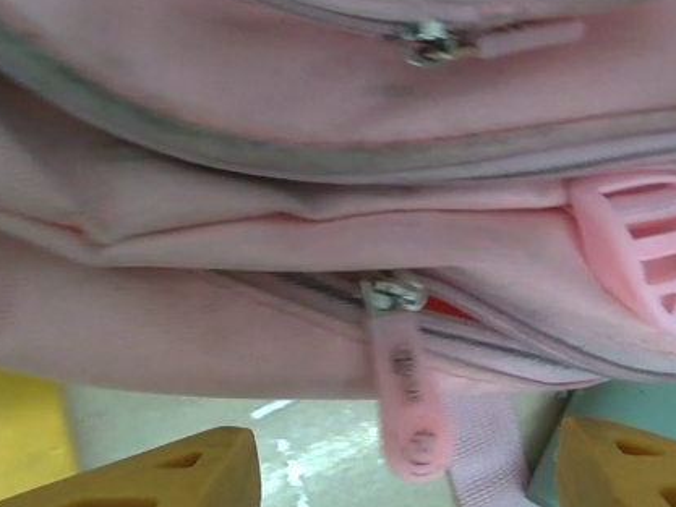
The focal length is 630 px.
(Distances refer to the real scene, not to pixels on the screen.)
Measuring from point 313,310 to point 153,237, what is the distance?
31 millimetres

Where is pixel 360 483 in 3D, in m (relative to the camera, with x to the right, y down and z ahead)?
(0.006, 0.061, 0.172)

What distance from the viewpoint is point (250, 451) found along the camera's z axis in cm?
9.5

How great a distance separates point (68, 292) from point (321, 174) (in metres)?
0.04

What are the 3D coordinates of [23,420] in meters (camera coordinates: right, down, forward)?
(-0.057, 0.030, 0.122)

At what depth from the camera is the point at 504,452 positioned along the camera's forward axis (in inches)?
7.30

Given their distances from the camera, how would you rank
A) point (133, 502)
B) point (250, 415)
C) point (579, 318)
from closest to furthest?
point (133, 502), point (579, 318), point (250, 415)

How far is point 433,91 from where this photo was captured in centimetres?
11.1

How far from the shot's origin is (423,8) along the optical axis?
0.308ft

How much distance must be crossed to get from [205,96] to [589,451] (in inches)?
2.92

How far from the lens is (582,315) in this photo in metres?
0.12

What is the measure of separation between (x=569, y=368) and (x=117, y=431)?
0.336ft

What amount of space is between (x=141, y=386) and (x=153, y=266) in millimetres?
21

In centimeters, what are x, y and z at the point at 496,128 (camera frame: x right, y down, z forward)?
(3.0, -2.4, 11.6)

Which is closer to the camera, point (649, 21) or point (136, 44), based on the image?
point (136, 44)

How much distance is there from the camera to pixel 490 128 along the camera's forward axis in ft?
0.38

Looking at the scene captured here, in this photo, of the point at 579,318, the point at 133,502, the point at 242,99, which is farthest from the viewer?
the point at 579,318

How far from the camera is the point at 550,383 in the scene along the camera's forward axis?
139 mm

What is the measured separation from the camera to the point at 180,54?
0.311 ft

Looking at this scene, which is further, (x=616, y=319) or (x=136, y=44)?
(x=616, y=319)

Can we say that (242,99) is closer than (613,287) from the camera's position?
Yes

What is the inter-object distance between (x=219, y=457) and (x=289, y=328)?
3.6 cm

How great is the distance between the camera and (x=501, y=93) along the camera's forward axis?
0.12 metres
